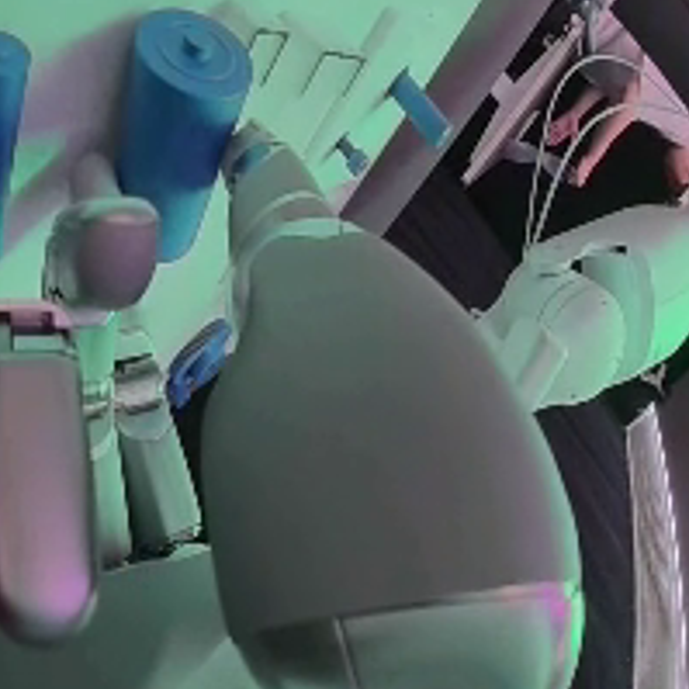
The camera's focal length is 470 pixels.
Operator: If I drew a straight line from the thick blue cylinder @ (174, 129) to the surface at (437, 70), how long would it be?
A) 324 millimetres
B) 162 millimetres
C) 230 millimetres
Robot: A
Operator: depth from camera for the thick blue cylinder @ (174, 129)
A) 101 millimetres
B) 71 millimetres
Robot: A
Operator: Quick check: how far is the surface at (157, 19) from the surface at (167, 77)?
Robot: 17 millimetres
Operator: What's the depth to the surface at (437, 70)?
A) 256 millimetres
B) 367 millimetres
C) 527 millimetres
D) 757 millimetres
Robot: B
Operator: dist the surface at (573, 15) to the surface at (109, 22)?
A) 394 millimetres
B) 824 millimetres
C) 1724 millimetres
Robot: C
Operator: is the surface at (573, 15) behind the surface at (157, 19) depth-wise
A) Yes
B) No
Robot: A
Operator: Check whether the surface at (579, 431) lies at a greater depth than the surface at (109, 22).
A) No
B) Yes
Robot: B
